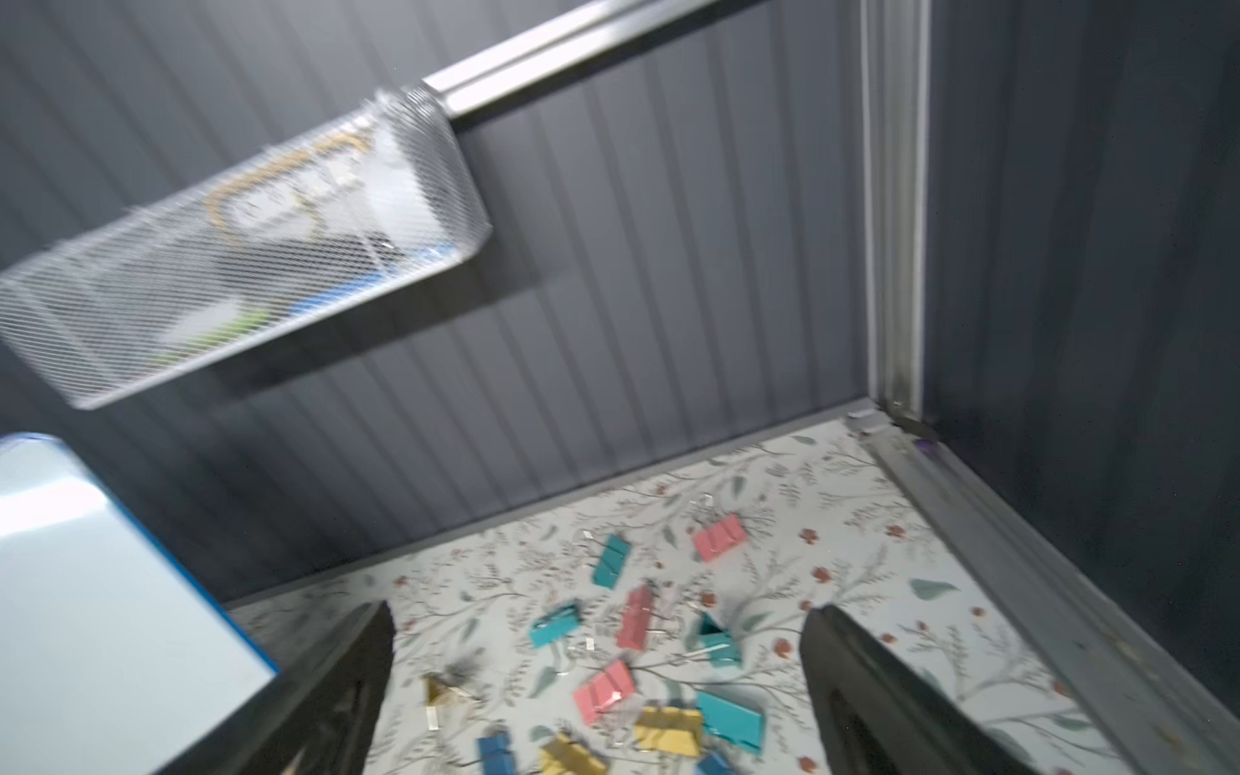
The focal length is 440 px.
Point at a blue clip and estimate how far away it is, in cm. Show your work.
Pixel: (562, 620)
Edge pixels: (530, 638), (577, 613)
Apparent span = sqrt((577 - 530)^2 + (638 - 613)^2) = 53 px
True span ≈ 5.2 cm
Depth = focal length * true span / apparent span = 440 * 5.2 / 53 = 43.2 cm
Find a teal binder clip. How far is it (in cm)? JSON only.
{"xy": [717, 639], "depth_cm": 35.8}
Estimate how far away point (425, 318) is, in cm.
48.2
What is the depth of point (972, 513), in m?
0.43
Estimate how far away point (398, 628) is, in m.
0.52
